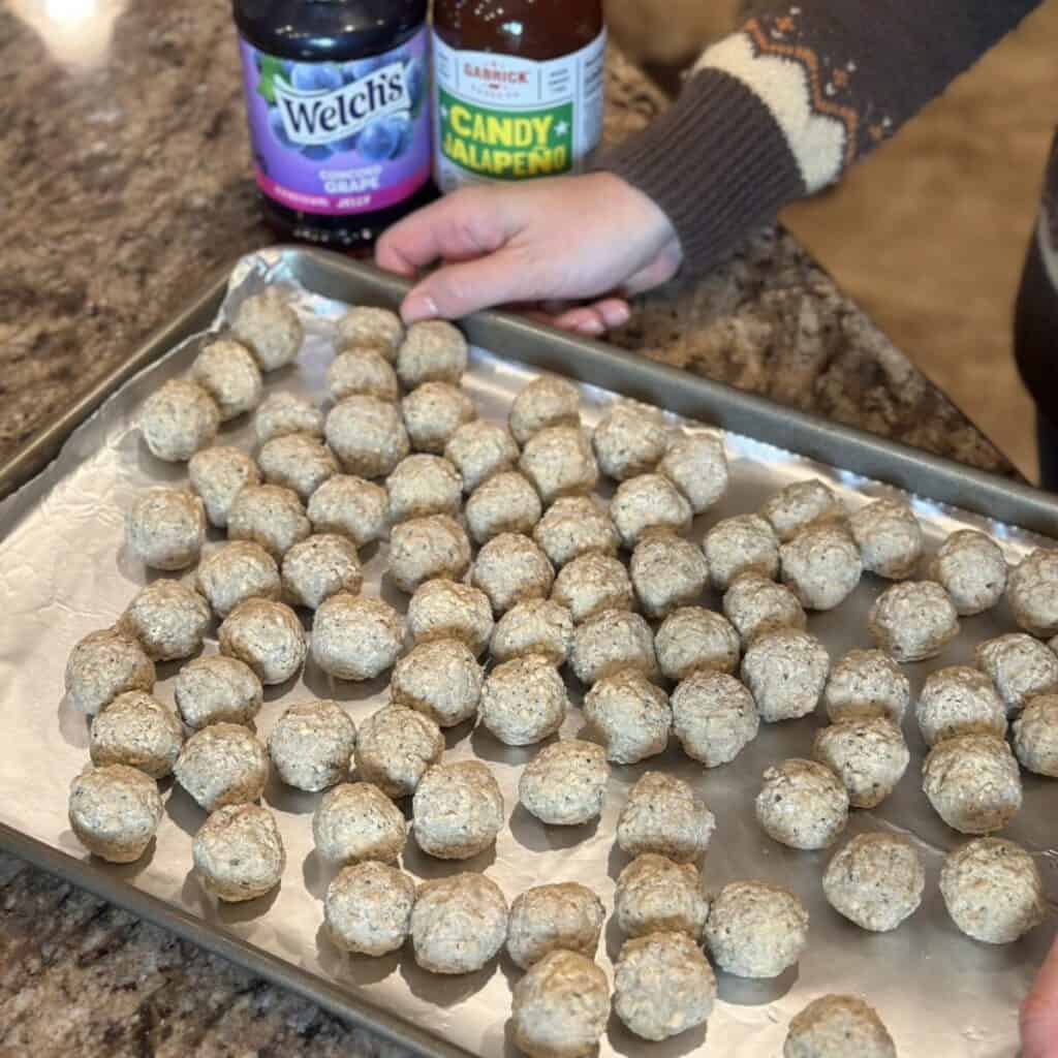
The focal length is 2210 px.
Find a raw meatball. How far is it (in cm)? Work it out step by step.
Pixel: (755, 929)
Endpoints: (706, 929), (807, 930)
Size in pixels = √((807 − 706)² + (930 − 929)²) = 101 px
True size ≈ 3.3 cm
Distance from the camera = focal length × true size ÷ size in pixels = 2210 × 3.3 ÷ 101 = 72.2 cm
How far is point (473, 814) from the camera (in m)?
0.730
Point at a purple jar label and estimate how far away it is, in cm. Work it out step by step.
Pixel: (339, 128)
Endpoints: (250, 128), (428, 128)
Size in pixels = 428 − 250 = 178 px
True size ≈ 7.2 cm
Distance from the camera = focal length × true size ÷ size in pixels = 2210 × 7.2 ÷ 178 = 89.4 cm
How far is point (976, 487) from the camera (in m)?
0.834
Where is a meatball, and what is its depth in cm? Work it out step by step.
Pixel: (993, 890)
Endpoints: (955, 849), (1029, 929)
Size in pixels = √((1029 − 955)² + (929 − 849)²) = 109 px
True size ≈ 3.6 cm
Distance from the camera = focal length × true size ÷ size in pixels = 2210 × 3.6 ÷ 109 = 73.0 cm
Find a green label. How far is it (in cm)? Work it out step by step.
Pixel: (505, 138)
Endpoints: (440, 130), (572, 147)
Size in pixels = √((572 − 440)² + (147 − 130)²) = 133 px
True size ≈ 5.5 cm
Distance from the camera = focal length × true size ÷ size in pixels = 2210 × 5.5 ÷ 133 = 91.4 cm
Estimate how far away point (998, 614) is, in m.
0.815
